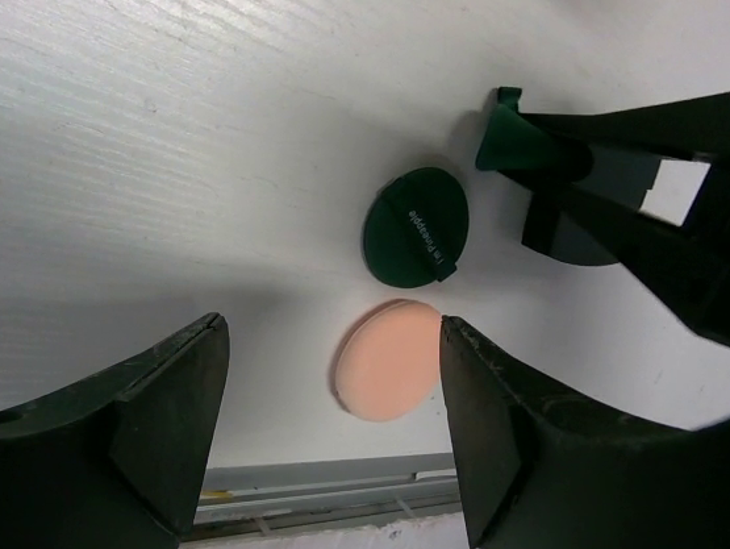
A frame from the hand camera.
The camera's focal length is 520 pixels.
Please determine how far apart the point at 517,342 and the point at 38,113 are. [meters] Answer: 0.246 m.
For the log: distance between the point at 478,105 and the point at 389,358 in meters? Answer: 0.114 m.
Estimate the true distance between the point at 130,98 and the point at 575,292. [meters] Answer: 0.252 m.
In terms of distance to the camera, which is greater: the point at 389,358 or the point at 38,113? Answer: The point at 389,358.
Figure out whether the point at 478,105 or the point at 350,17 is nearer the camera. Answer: The point at 350,17.
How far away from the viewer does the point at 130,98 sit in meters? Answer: 0.146 m.
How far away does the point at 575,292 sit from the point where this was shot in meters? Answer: 0.301 m.
